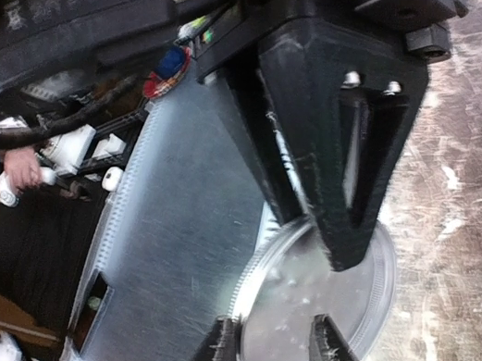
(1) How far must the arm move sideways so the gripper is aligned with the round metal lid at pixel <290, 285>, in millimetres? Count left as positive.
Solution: -6
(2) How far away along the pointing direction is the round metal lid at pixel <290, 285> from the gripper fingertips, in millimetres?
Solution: 16
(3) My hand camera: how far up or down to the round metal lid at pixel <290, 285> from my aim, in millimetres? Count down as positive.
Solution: -4
